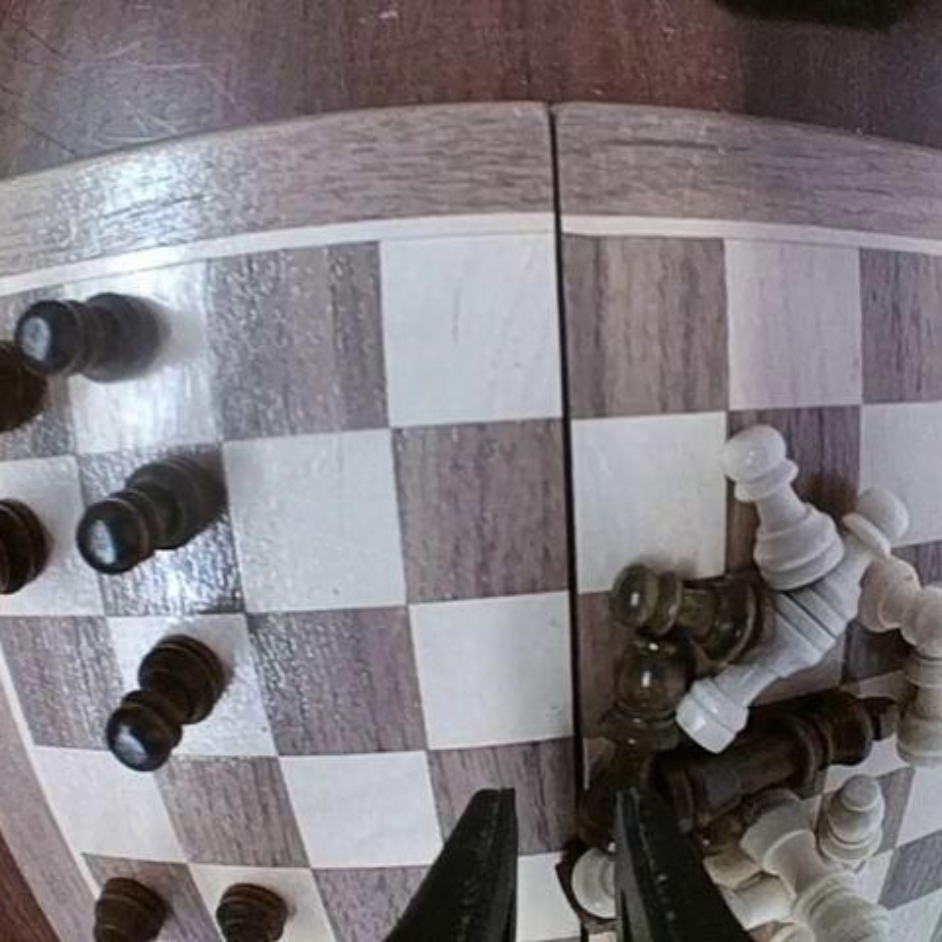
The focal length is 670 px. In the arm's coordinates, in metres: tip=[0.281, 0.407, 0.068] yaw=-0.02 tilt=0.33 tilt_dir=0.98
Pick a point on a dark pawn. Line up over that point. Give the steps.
Dark pawn: at (103, 338)
Spot straight below the gripper: (538, 732)
Offset right in the image ≈ -0.067 m
Offset up in the image ≈ 0.075 m
Image right, in the arm's axes = (cos(yaw), sin(yaw)) = (cos(-0.02), sin(-0.02)) = (1.000, -0.020)
Image up, in the arm's axes = (-sin(yaw), cos(yaw)) = (0.020, 1.000)
Move = offset right × image right + offset up × image up = -0.067 × (1.000, -0.020) + 0.075 × (0.020, 1.000) = (-0.066, 0.076) m
New position = tip + move = (0.281, 0.407) + (-0.066, 0.076) = (0.215, 0.483) m
Distance to move = √((-0.066)² + 0.076²) = 0.101 m
Already lined up (within 0.02 m)? 0.101 ≥ 0.02, so no
